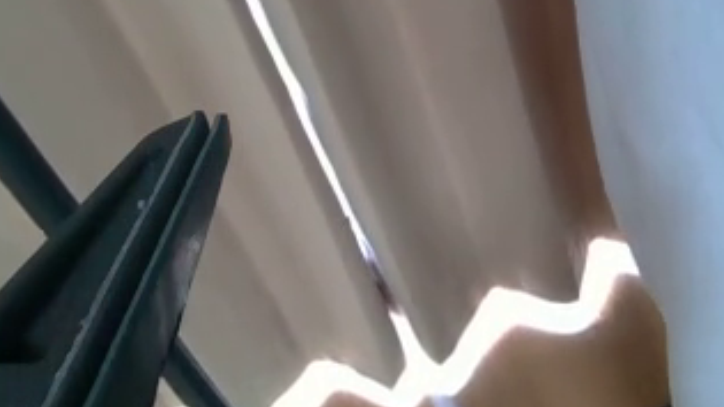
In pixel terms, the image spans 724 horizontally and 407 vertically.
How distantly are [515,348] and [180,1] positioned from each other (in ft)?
1.95

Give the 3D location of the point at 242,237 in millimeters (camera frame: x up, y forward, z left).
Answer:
(-32, 742, 113)

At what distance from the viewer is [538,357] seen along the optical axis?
91.7cm

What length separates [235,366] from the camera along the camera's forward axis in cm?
87.4

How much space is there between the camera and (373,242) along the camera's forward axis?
0.77 metres

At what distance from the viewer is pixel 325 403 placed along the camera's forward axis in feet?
3.12

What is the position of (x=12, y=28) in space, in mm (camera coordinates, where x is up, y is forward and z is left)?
(131, 576, 257)

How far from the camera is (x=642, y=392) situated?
84.8cm

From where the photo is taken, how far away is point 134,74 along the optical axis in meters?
0.61

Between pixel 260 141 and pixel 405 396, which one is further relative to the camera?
pixel 405 396

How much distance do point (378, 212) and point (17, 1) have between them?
35.7cm

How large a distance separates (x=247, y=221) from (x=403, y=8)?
0.854ft

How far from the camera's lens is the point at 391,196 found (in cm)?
73.5

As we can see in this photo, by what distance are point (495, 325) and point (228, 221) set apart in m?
0.36

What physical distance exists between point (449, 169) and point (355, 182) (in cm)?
9.1

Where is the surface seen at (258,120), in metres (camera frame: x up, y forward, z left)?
(0.072, 0.651, 0.087)

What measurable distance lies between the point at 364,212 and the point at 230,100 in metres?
0.18

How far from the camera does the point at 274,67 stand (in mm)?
618

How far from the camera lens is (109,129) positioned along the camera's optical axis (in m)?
0.65
